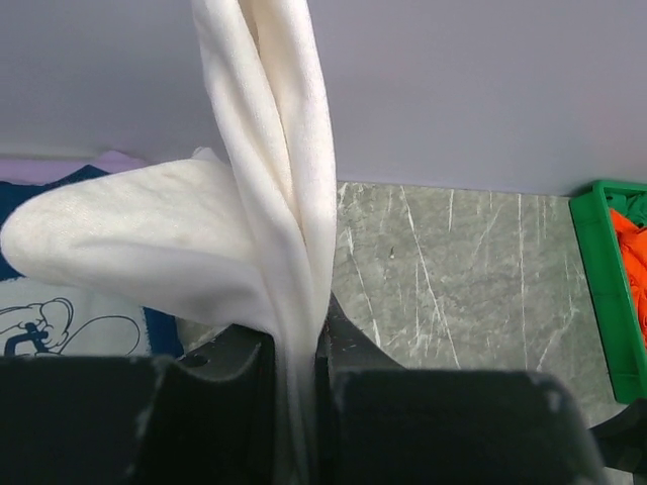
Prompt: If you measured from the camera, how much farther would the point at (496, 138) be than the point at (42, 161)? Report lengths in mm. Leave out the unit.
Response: 104

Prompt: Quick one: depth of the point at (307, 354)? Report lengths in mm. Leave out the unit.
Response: 98

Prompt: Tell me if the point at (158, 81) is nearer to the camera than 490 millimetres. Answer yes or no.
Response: Yes.

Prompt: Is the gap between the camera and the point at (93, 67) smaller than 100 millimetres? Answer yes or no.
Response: No.

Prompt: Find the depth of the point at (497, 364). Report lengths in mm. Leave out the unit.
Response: 532

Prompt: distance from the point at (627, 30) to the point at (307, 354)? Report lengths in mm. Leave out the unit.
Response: 328

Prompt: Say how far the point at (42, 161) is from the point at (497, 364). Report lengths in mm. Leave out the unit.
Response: 560

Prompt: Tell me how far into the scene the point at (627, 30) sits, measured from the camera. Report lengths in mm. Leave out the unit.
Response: 272

